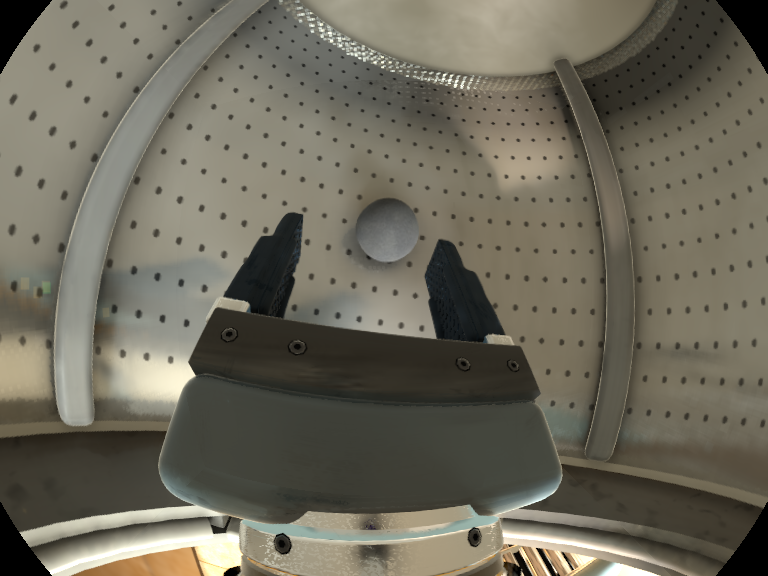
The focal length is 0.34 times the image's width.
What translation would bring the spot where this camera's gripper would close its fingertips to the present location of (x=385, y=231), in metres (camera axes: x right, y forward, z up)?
(0.011, 0.087, 0.027)

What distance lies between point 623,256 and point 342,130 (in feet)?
1.17

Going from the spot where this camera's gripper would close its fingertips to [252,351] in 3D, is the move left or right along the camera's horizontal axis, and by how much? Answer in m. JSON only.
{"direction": "left", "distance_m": 0.021}

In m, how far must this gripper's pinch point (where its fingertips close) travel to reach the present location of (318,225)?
0.15

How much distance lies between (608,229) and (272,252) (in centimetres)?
30.0

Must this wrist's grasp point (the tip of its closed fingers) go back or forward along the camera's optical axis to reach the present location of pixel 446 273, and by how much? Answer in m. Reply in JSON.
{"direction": "back", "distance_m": 0.027}

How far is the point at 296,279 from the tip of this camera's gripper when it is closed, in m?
0.14

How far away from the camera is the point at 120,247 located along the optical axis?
0.435ft

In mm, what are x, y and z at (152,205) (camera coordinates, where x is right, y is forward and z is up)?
(-194, 154, 69)

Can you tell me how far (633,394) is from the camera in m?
0.17

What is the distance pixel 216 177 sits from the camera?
0.20 m

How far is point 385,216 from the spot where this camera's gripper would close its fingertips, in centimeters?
9.7

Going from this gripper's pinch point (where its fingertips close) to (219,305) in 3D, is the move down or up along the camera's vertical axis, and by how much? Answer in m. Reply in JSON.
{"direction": "down", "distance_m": 0.030}

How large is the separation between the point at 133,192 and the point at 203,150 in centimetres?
8.1

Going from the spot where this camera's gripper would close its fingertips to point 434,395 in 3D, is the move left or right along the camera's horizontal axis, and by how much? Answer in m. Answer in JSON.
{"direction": "right", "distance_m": 0.021}

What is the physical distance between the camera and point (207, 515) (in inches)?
4.02

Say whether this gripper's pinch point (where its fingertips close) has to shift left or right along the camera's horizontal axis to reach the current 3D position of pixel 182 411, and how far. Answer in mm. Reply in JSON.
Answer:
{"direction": "left", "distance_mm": 31}

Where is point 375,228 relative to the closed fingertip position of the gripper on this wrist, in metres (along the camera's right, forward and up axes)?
(0.001, 0.087, 0.030)

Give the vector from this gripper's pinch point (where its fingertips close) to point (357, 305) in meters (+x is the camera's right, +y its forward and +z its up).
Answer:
(-0.019, 0.133, -0.043)

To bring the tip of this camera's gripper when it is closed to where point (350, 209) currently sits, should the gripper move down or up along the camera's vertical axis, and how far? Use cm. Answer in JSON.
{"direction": "up", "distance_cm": 6.6}
